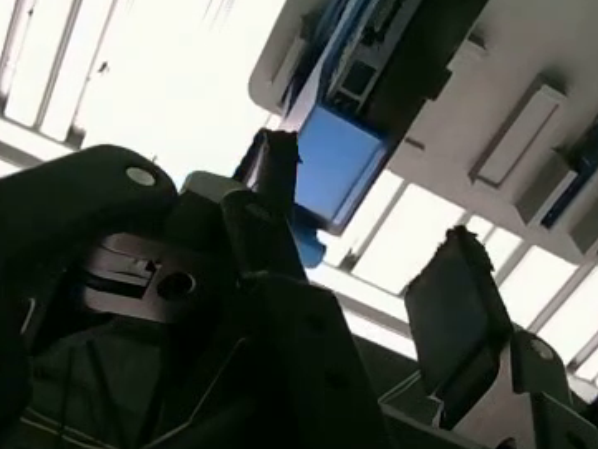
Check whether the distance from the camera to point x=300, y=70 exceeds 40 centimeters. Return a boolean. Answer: false
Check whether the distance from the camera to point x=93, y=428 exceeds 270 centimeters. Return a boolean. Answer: false
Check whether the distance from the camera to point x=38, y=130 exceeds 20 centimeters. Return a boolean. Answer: true
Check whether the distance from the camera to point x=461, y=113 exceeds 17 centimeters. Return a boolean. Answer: true
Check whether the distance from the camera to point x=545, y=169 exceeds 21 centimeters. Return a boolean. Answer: true
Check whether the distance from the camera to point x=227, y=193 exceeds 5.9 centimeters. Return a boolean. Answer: true
